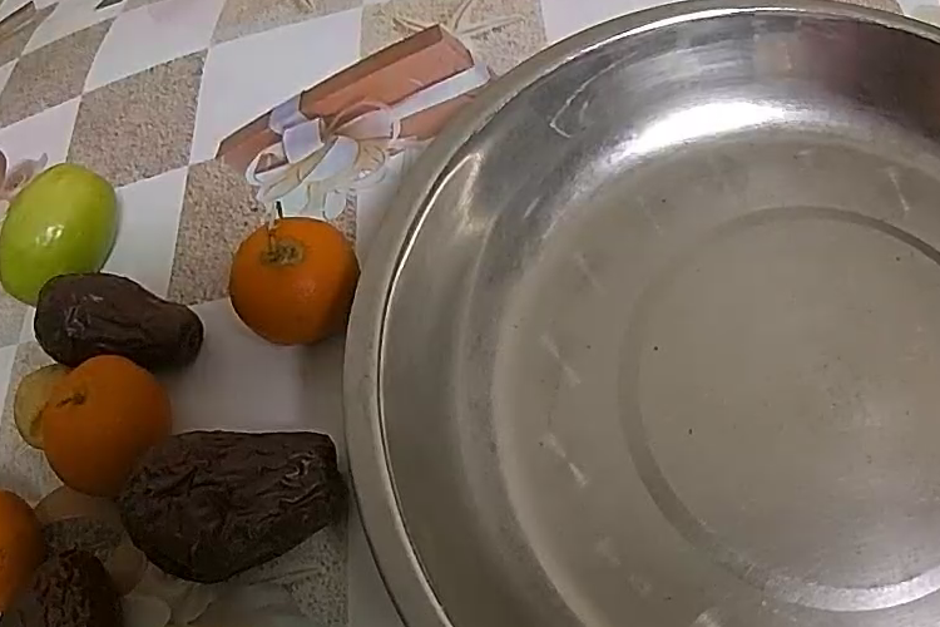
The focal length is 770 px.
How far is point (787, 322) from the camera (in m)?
0.193
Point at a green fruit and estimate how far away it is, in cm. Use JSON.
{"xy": [59, 226], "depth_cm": 21.7}
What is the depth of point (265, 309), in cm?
19.4
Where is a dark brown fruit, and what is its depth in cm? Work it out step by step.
Position in the image: (213, 503)
Endpoints: (204, 430), (264, 561)
Apparent span = √((264 − 204)² + (561 − 430)²) = 144 px
Physical span ≈ 3.5 cm
Distance from the camera = focal length × physical span ÷ apparent span = 770 × 3.5 ÷ 144 = 18.7 cm
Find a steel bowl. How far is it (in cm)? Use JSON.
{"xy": [762, 334], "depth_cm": 19.3}
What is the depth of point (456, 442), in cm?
18.2
